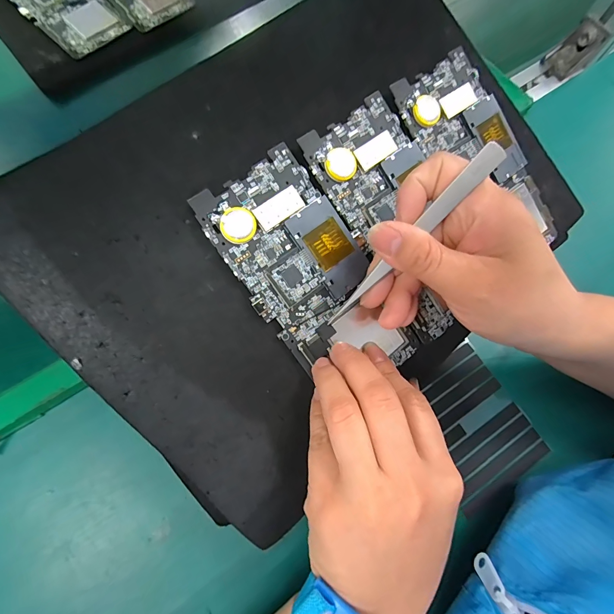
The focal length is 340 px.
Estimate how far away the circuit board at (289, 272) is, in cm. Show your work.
Opposite edges: (194, 195), (310, 371)
Physical size across the view ≈ 12.9 cm
Size in pixels = √((310 - 194)² + (371 - 195)²) = 211 px
Depth = focal length × physical size / size in pixels = 340 × 12.9 / 211 = 20.8 cm
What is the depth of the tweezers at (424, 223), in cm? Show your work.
Opposite edges: (503, 147), (328, 323)
Physical size across the view ≈ 13.4 cm
Size in pixels = √((503 - 328)² + (323 - 147)²) = 248 px
Depth = focal length × physical size / size in pixels = 340 × 13.4 / 248 = 18.4 cm
